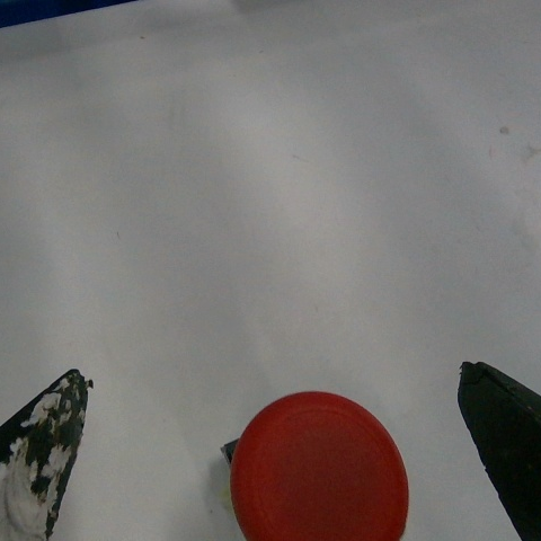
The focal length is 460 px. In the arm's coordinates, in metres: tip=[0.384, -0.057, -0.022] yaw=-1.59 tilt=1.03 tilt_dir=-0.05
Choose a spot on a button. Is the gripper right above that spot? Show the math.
Button: at (318, 469)
Going straight down, the gripper lands at: (277, 386)
Gap right in the image ≈ 0.007 m
Gap up in the image ≈ -0.017 m
Image right, in the arm's axes = (cos(yaw), sin(yaw)) = (cos(-1.59), sin(-1.59)) = (-0.019, -1.000)
Image up, in the arm's axes = (-sin(yaw), cos(yaw)) = (1.000, -0.019)
Move = gap right × image right + gap up × image up = 0.007 × (-0.019, -1.000) + (-0.017) × (1.000, -0.019) = (-0.017, -0.007) m
Goal = tip + move = (0.384, -0.057) + (-0.017, -0.007) = (0.367, -0.064) m
Distance to move = √((-0.017)² + (-0.007)²) = 0.018 m
Lined up (within 0.02 m)? 0.018 < 0.02, so yes
